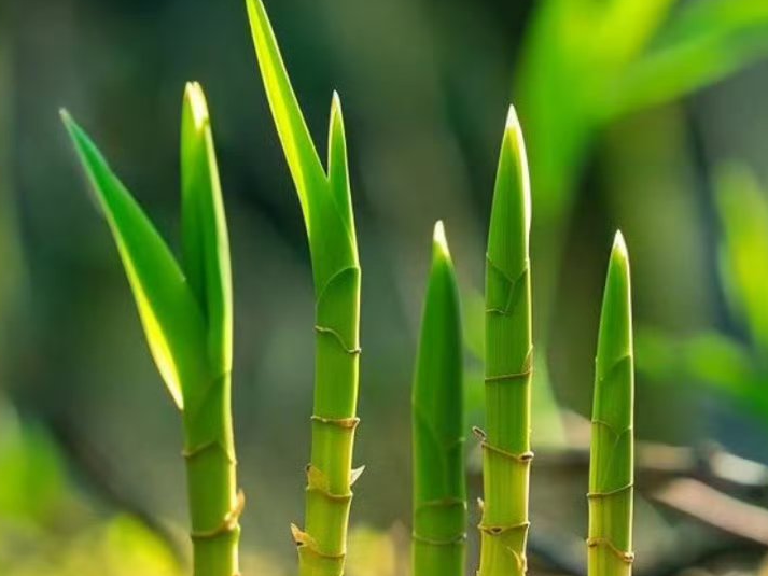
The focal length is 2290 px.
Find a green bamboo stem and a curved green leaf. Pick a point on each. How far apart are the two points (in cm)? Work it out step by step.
Green bamboo stem: at (210, 430), depth ≈ 40.5 cm
Curved green leaf: at (149, 276), depth ≈ 39.4 cm
Difference in the image plane ≈ 2.8 cm
Depth difference = 40.5 − 39.4 = 1.1 cm
Straight-line distance = √(difference in the image plane² + depth difference²) = √(2.8² + 1.1²) = 3.0 cm
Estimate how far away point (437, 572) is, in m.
0.412
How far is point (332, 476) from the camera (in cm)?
44.1
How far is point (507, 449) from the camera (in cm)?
42.8
